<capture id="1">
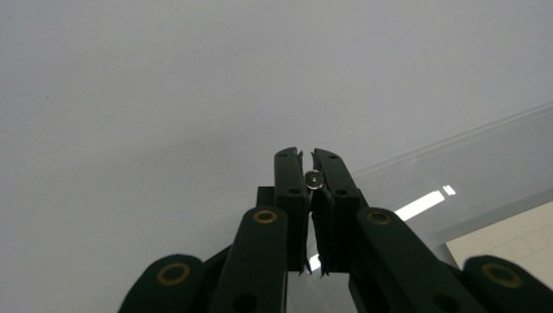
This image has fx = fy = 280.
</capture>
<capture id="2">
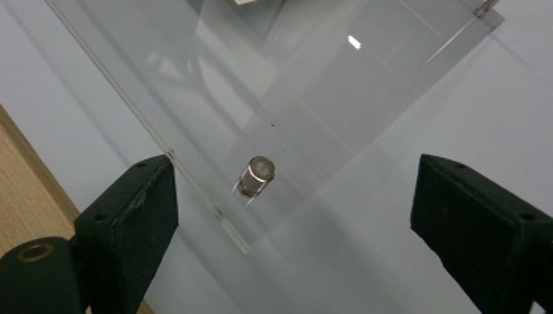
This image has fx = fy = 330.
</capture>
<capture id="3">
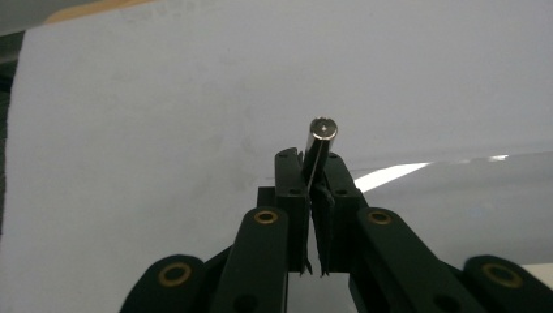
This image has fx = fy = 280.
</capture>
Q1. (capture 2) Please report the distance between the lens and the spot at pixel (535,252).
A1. Approximately 6.7 cm.

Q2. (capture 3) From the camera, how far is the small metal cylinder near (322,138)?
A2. About 7.9 cm from the camera.

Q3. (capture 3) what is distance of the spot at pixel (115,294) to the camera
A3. Estimated at 12.4 cm.

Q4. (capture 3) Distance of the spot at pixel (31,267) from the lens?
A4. About 13.1 cm from the camera.

